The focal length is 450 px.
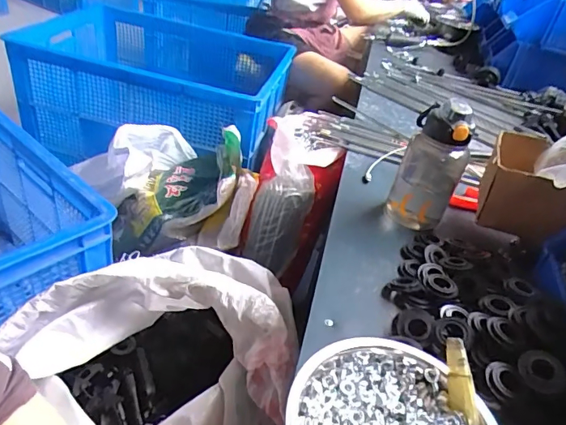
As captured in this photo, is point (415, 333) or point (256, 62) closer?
point (415, 333)

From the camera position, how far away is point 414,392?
0.430 metres

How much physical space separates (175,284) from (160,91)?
28.69 inches

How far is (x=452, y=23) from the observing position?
1955 mm

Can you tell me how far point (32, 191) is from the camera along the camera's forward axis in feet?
3.060

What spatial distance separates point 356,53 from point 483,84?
27.34 inches

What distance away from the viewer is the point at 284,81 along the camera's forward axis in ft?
5.045

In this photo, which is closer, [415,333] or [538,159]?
[415,333]

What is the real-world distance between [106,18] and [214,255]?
1243mm

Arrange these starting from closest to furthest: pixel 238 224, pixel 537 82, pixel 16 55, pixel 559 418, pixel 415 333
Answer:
pixel 559 418, pixel 415 333, pixel 238 224, pixel 16 55, pixel 537 82

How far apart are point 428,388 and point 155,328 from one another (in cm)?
57.7

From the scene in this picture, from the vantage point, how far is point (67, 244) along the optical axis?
70.3cm

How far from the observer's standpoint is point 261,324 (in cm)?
65.1

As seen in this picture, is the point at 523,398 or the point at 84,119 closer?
the point at 523,398

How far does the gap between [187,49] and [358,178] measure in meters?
1.184

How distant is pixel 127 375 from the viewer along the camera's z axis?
2.572 ft

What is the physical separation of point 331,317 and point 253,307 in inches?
5.45

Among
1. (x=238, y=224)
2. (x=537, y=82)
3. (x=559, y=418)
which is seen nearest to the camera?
(x=559, y=418)

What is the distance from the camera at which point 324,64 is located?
155.0cm

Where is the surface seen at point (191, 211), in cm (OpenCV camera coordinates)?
(-19.6, -0.3, 96.5)

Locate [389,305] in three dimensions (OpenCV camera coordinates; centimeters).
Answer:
(14.1, 12.3, 59.8)

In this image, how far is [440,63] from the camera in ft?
4.936

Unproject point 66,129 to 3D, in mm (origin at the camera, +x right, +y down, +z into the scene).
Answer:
(-652, -250, 1360)
